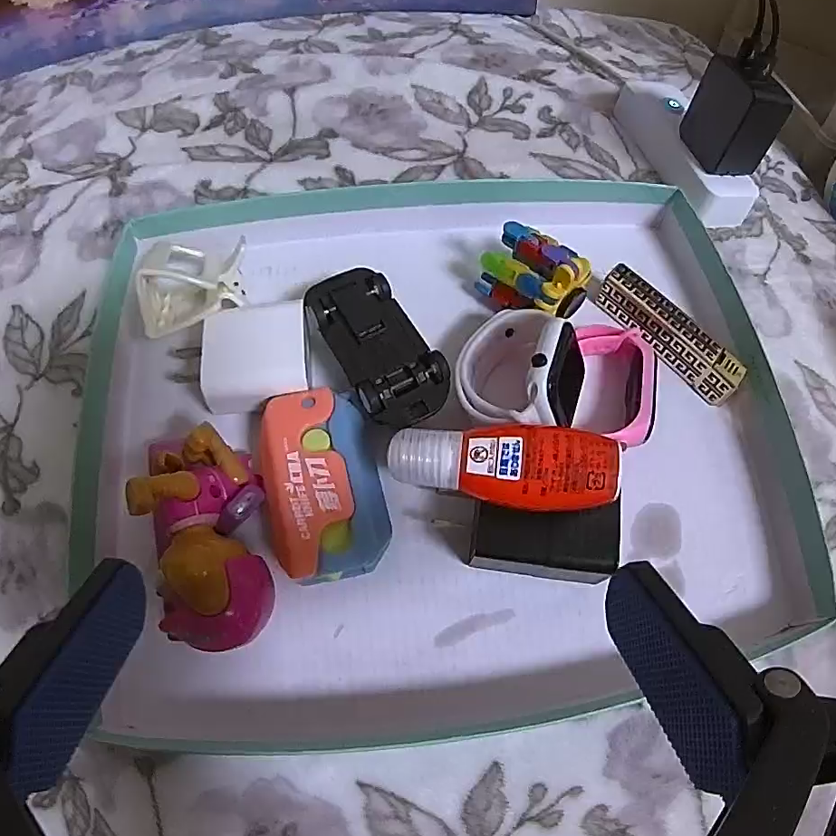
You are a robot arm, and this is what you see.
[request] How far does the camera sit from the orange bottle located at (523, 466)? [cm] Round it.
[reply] 17 centimetres
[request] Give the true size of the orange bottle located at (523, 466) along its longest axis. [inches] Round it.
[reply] 3 inches
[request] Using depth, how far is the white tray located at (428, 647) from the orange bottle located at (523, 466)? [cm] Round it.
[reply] 8 centimetres
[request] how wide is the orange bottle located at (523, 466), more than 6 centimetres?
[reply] nope
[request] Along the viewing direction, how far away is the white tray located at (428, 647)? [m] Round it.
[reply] 0.19 metres
